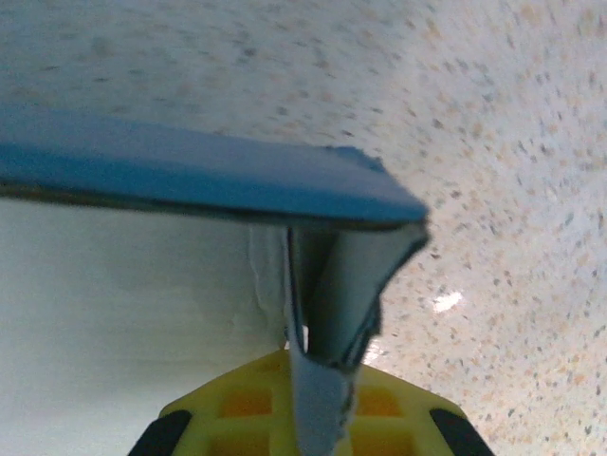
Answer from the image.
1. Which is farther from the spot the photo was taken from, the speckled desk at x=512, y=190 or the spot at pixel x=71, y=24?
speckled desk at x=512, y=190
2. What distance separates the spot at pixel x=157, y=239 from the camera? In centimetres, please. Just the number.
12.0
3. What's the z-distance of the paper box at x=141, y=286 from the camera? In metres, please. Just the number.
0.121
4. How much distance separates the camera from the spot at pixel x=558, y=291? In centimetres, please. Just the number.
13.7
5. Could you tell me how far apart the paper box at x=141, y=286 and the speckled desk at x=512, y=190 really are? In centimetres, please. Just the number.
13.1
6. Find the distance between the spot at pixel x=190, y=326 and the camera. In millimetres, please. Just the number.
126
